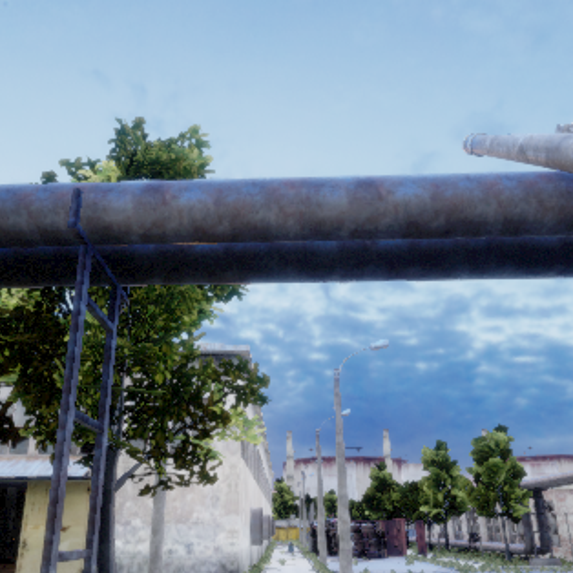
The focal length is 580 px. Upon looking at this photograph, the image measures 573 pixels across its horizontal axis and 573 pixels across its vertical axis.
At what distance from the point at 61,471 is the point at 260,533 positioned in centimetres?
2969

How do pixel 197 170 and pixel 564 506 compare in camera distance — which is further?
pixel 564 506

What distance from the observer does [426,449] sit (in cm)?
5565

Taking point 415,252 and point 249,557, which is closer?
point 415,252

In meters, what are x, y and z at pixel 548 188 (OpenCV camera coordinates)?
(2.21, -0.83, 5.13)

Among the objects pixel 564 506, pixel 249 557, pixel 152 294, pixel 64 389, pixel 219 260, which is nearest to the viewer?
pixel 64 389

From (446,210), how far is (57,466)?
3814 millimetres

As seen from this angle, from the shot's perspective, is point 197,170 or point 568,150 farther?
point 197,170

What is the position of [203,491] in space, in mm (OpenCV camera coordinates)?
(-3634, 8831, 24728)

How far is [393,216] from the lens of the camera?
16.8 ft

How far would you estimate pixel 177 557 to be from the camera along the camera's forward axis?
2372 cm

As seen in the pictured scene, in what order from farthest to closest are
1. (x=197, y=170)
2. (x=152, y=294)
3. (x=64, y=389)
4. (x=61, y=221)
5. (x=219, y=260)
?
(x=197, y=170), (x=152, y=294), (x=219, y=260), (x=61, y=221), (x=64, y=389)

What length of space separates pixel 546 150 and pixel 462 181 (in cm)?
85

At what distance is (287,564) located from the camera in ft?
133

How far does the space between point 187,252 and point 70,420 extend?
2.09 metres

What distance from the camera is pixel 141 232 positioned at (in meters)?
5.14

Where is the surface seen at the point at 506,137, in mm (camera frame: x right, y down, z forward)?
(2329, -1584, 6424)

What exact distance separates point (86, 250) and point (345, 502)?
21307 mm

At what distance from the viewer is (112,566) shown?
863 centimetres

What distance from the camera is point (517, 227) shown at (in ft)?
17.1

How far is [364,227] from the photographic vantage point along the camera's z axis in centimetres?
517

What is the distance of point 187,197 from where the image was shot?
200 inches

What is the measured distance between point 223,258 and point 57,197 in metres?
1.71
